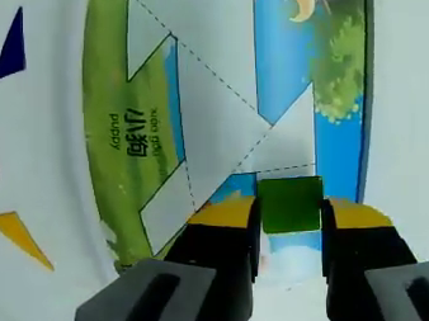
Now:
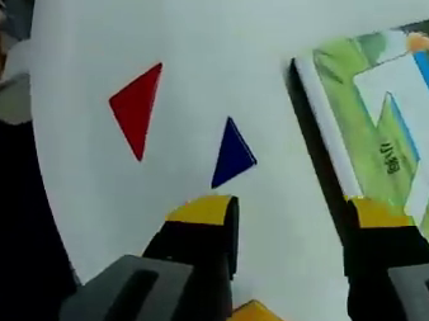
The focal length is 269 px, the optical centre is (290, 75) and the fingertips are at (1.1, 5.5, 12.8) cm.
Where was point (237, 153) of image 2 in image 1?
[16, 52]
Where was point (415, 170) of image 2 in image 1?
[173, 171]
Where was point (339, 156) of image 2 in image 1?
[74, 97]
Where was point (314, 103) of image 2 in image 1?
[72, 13]
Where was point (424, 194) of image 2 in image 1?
[184, 212]
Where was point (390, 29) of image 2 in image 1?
out of view
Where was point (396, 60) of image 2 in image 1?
out of view
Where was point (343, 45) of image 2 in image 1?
out of view
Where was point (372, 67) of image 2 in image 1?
out of view
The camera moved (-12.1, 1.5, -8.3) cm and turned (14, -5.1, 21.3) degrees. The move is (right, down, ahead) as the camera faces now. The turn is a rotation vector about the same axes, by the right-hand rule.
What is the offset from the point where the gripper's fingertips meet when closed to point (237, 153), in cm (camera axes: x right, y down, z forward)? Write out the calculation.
Match in image 1: (16, 52)
Lens distortion: too large to triangulate
Depth ≈ 19.9 cm
Right of the camera ≈ -4.1 cm
Down from the camera ≈ 6.0 cm
From the fingertips = (right, down, depth) - fingertips = (-4.1, 6.0, 19.9) - (1.1, 5.5, 12.8) = (-5.2, 0.5, 7.1) cm
Between the fingers? no
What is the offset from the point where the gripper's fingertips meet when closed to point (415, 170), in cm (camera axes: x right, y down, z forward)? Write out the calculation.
Match in image 1: (173, 171)
Lens distortion: too large to triangulate
Depth ≈ 18.8 cm
Right of the camera ≈ 10.0 cm
Down from the camera ≈ 7.6 cm
From the fingertips = (right, down, depth) - fingertips = (10.0, 7.6, 18.8) - (1.1, 5.5, 12.8) = (8.9, 2.1, 6.0) cm
Between the fingers? no
